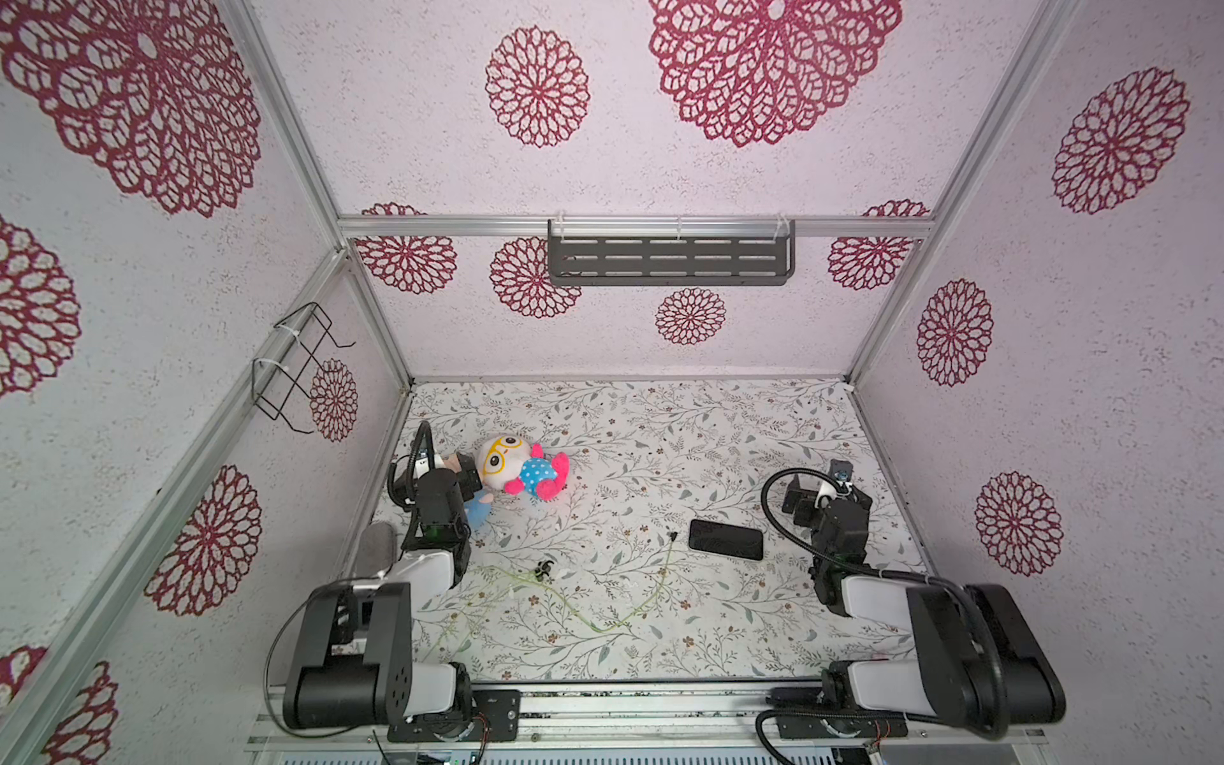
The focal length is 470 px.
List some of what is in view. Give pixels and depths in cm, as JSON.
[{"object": "black smartphone", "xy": [702, 533], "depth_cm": 97.9}]
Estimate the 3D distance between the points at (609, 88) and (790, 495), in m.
0.756
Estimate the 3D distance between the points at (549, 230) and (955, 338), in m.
0.823
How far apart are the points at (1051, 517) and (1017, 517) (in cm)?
6.2
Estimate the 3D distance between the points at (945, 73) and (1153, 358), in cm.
53.4
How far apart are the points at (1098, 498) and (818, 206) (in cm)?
65.8
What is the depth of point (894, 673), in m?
0.564
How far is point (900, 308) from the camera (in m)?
1.083
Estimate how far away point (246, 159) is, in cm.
73.1
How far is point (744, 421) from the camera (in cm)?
115.2
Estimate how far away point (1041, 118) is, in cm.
74.2
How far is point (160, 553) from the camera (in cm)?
55.8
